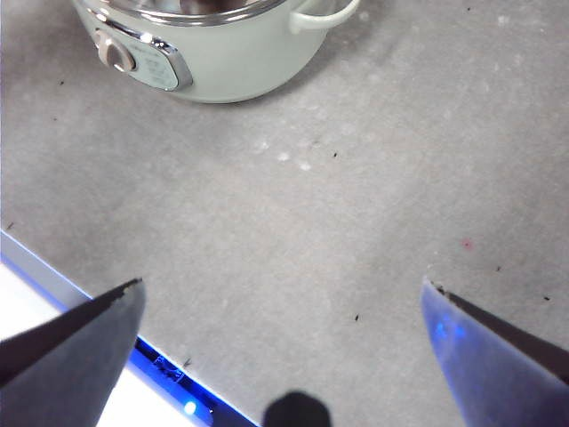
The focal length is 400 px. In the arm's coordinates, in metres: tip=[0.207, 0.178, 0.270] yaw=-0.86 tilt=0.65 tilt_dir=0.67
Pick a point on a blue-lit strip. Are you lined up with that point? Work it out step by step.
Blue-lit strip: at (170, 374)
Where the gripper would land if lowered vertically: (279, 314)
Offset right in the image ≈ -0.019 m
Offset up in the image ≈ -0.019 m
Image right, in the arm's axes = (cos(yaw), sin(yaw)) = (cos(-0.86), sin(-0.86)) = (0.652, -0.758)
Image up, in the arm's axes = (-sin(yaw), cos(yaw)) = (0.758, 0.652)
Move = offset right × image right + offset up × image up = -0.019 × (0.652, -0.758) + (-0.019) × (0.758, 0.652) = (-0.027, 0.002) m
Goal = tip + move = (0.207, 0.178) + (-0.027, 0.002) = (0.180, 0.180) m
Distance to move = √((-0.027)² + 0.002²) = 0.027 m
Lined up (within 0.02 m)? 0.027 ≥ 0.02, so no
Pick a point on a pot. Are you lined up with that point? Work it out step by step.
Pot: at (232, 62)
Where the gripper would land if lowered vertically: (279, 314)
Offset right in the image ≈ -0.046 m
Offset up in the image ≈ 0.210 m
Image right, in the arm's axes = (cos(yaw), sin(yaw)) = (cos(-0.86), sin(-0.86)) = (0.652, -0.758)
Image up, in the arm's axes = (-sin(yaw), cos(yaw)) = (0.758, 0.652)
Move = offset right × image right + offset up × image up = -0.046 × (0.652, -0.758) + 0.210 × (0.758, 0.652) = (0.129, 0.172) m
Goal = tip + move = (0.207, 0.178) + (0.129, 0.172) = (0.336, 0.350) m
Distance to move = √(0.129² + 0.172²) = 0.215 m
Lined up (within 0.02 m)? 0.215 ≥ 0.02, so no
